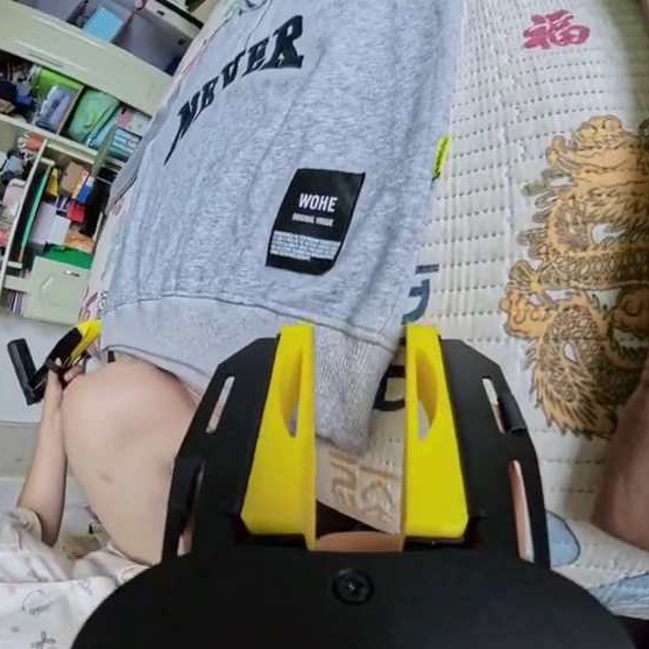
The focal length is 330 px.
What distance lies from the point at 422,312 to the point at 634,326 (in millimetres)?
185

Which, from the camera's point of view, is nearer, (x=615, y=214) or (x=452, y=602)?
(x=452, y=602)

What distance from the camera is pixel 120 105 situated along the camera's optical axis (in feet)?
10.032

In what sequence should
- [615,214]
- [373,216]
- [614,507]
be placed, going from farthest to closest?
1. [373,216]
2. [615,214]
3. [614,507]

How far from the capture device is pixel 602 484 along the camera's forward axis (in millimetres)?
157

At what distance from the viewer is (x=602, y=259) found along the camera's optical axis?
20.3 centimetres

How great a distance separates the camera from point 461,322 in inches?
10.93

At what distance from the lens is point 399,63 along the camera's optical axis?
0.336m

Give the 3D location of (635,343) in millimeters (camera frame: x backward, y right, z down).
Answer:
(-179, 232, 12)

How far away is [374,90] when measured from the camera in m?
0.345

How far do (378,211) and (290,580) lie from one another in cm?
32.6

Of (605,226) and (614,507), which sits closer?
(614,507)

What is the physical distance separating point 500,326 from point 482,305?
0.025m

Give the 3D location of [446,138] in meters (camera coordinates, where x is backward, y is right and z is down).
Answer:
(-0.298, 0.123, -0.195)

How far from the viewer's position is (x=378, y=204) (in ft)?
1.074

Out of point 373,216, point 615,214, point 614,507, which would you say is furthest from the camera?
point 373,216

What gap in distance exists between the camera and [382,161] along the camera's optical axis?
1.113 ft

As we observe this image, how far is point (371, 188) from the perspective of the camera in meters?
0.335

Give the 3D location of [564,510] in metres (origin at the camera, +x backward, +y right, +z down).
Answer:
(-0.192, 0.187, 0.148)

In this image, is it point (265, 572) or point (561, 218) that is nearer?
point (265, 572)

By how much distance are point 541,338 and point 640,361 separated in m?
0.084

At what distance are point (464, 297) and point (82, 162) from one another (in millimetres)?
4497

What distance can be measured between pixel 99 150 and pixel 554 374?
4561 mm
